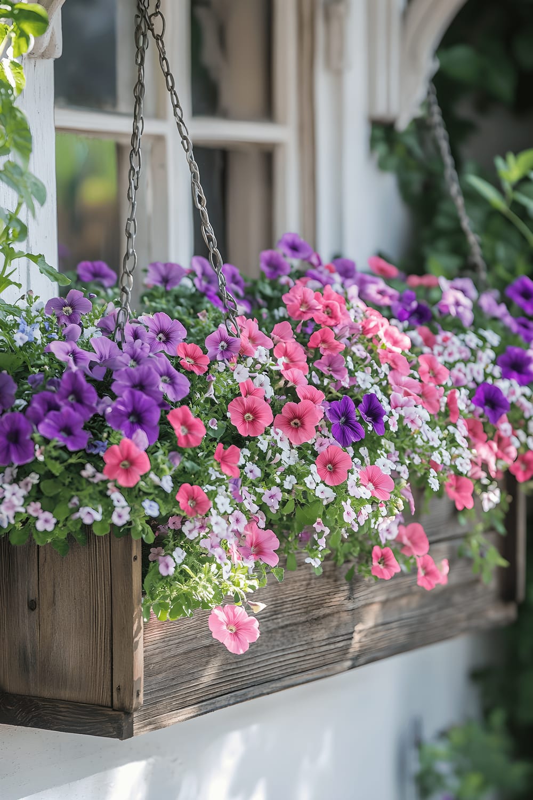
Guess how far the weathered wood plank seen at (127, 623) is from the lens. I need it in meters. Roughly is fine.
Answer:
1.4 m
what is distance of the pink petunia flower seen at (233, 628) to the camera
I need it in meters. Roughly is fine.
Answer:
1.4 m
Which is closest to the camera between the metal hanging chain seen at (454, 182) and the purple petunia flower seen at (135, 415)?
Answer:
the purple petunia flower
depth of the window pane seen at (87, 201)
I need it in meters. Roughly is fine.
Answer:
1.9 m
Need depth of the spot at (412, 321) from the camera. I need it in meters. Roughly is fine.
Answer:
1.8 m
which is nearer, the spot at (107, 108) or the spot at (298, 489)
Answer:
the spot at (298, 489)
